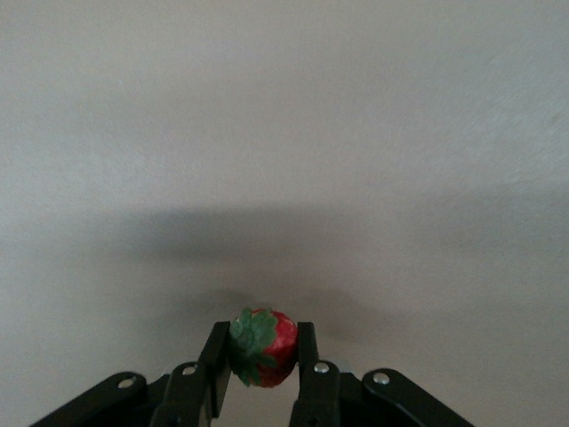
depth from camera for the spot at pixel column 534, row 286
Give it in m. Leave out the unit.
Answer: 0.173
Tell me whether the spot at pixel column 105, row 301 is closer to the camera than the spot at pixel column 300, row 363. Return a boolean.
Answer: false
Need depth of the spot at pixel column 158, row 42 from the camera. Give it in m. Leave out the unit.
Answer: 0.204
